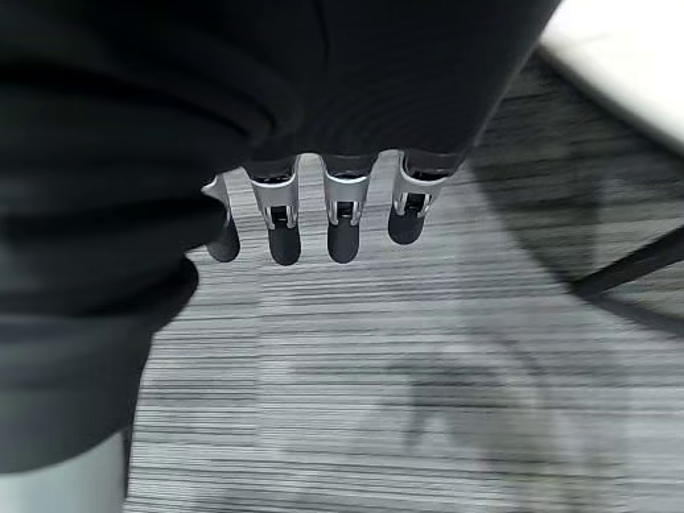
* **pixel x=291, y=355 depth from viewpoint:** 77.4 cm.
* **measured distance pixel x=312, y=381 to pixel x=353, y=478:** 17.9 cm.
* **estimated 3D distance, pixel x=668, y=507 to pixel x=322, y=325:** 57.7 cm.
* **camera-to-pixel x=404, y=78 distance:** 7.4 cm.
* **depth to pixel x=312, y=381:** 76.2 cm.
